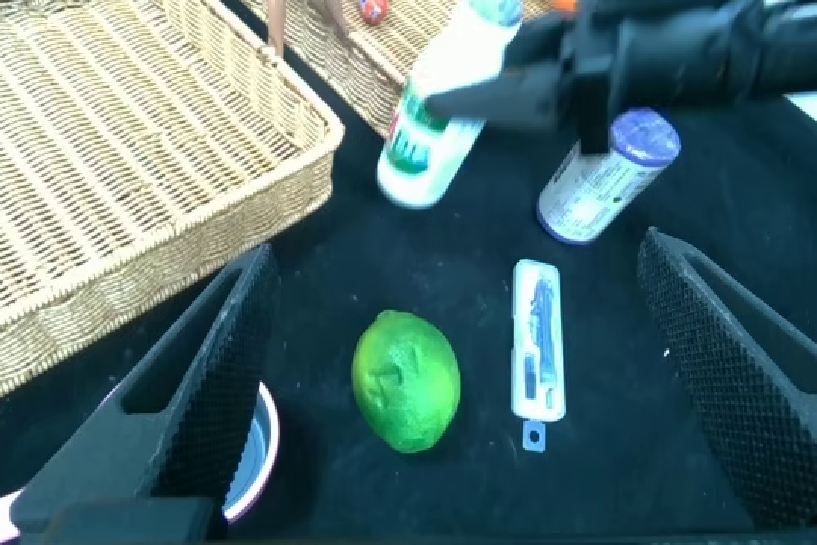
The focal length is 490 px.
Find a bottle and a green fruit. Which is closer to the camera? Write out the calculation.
Bottle: at (421, 164), depth: about 30.4 cm
Green fruit: at (406, 379), depth: about 27.3 cm
Comparison: 27.3 < 30.4
Closer to the camera: green fruit
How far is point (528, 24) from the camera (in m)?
0.283
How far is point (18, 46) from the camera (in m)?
0.378
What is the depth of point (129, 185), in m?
0.346
